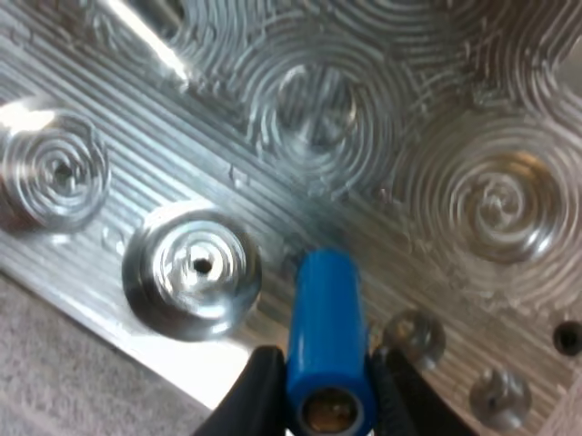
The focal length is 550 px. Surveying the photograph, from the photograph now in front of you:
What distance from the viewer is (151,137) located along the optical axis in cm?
15.4

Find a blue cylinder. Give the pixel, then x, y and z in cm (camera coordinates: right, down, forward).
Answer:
[327,331], at (0.6, 2.2, 11.5)

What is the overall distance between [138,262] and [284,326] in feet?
0.149

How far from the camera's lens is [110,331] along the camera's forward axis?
0.525 ft

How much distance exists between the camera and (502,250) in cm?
16.0

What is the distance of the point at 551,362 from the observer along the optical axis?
16.1 cm

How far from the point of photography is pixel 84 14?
0.492 ft

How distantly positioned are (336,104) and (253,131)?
0.95 inches

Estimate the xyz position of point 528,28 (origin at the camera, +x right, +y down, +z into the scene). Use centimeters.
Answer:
(6.3, -5.5, 15.3)

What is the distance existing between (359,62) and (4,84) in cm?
9.7

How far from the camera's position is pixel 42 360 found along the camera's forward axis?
8.45 inches

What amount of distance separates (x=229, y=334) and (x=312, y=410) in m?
0.063

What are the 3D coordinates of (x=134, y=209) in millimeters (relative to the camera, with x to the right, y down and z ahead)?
(-46, -5, 156)

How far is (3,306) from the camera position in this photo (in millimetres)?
213

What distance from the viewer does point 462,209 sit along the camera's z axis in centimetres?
15.8
